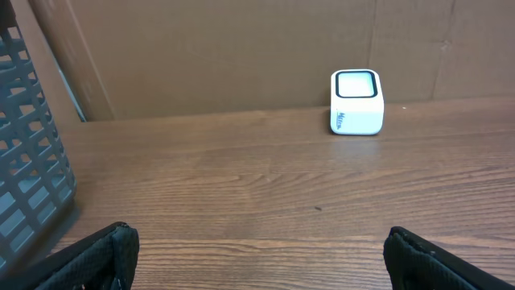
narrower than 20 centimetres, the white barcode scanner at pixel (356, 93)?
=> Yes.
